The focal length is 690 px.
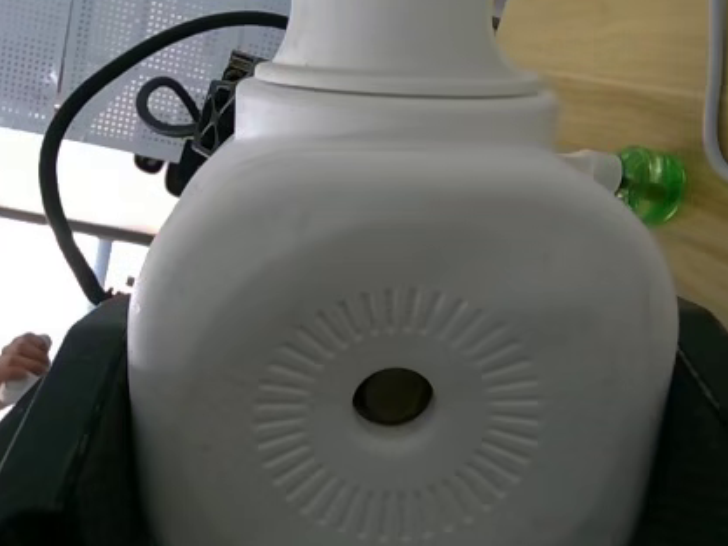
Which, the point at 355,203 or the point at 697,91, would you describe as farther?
the point at 697,91

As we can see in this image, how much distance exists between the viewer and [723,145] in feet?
1.25

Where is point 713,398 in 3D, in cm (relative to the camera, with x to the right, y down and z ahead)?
(3.3, 1.2, 6.9)

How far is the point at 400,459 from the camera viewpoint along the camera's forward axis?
0.242 ft

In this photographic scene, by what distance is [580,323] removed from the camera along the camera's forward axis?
6.9cm

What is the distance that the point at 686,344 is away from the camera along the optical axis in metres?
0.08

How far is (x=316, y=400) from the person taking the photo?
0.231 feet

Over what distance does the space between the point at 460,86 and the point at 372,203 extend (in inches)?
0.59

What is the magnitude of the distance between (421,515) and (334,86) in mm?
46

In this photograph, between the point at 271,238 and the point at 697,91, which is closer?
the point at 271,238

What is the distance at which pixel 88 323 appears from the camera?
0.08 metres

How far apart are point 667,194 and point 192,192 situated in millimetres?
383

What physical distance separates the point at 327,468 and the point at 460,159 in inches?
1.36

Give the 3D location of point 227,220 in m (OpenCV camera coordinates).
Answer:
(-0.013, -0.005, 0.063)

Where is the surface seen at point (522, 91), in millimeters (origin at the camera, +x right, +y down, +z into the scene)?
(16, -18, 69)

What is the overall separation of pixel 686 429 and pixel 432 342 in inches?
1.09

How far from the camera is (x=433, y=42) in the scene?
67 millimetres

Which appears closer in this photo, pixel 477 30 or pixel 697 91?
pixel 477 30

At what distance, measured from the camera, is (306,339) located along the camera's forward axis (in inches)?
2.65

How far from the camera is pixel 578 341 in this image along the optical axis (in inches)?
2.73
